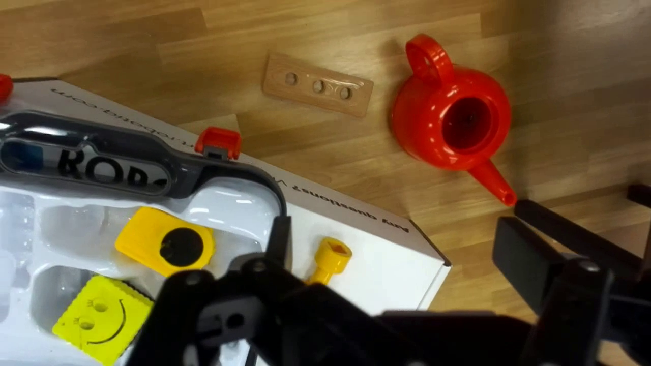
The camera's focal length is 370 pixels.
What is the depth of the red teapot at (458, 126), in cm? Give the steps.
Real size ~ 9.8 cm
Edge pixels: (437, 167), (486, 74)
Apparent size = sqrt((486 - 437)**2 + (167 - 74)**2) = 105 px
Depth = focal length * real size / apparent size = 370 * 9.8 / 105 = 34.5 cm
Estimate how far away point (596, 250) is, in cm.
36.7
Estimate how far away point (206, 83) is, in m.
0.389
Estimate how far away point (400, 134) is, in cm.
41.3
